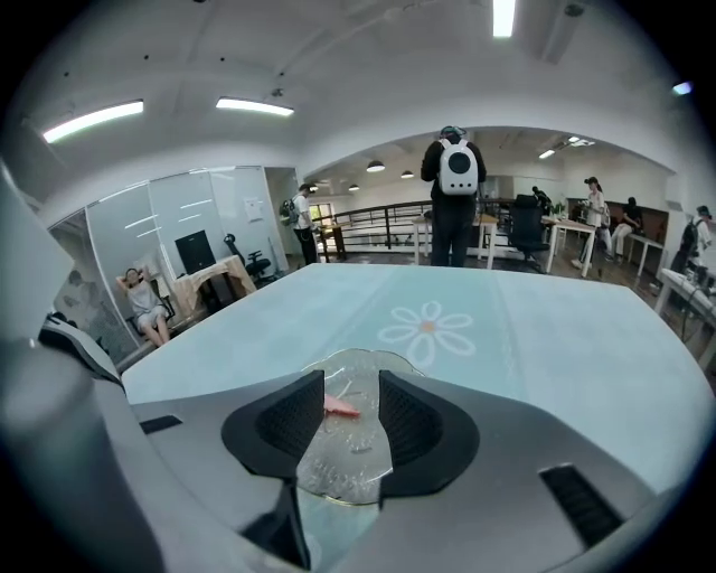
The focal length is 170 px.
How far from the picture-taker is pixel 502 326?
222mm

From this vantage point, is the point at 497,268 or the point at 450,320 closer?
the point at 450,320

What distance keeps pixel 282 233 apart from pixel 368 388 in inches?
151.11

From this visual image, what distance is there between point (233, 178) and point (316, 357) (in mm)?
3486

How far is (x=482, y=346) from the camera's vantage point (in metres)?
0.20

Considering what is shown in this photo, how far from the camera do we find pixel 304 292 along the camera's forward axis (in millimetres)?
481

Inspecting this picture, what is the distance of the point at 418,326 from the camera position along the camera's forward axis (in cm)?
27.2

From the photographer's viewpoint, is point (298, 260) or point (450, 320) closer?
point (450, 320)

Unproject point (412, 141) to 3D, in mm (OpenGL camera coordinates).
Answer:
(967, 2484, -2299)

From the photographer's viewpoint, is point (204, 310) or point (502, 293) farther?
point (204, 310)

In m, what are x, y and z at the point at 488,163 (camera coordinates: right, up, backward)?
(4.268, 3.949, -3.902)

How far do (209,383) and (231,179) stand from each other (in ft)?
11.19

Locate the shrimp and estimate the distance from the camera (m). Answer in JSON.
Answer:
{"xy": [341, 409], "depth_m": 0.153}

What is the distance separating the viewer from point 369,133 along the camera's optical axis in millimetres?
2325

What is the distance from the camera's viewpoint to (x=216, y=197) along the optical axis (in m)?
2.10

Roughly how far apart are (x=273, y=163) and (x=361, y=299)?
383.3 cm

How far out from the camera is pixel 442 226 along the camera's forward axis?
1.51 meters

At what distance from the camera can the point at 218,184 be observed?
2075mm

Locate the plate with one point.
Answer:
[360, 462]
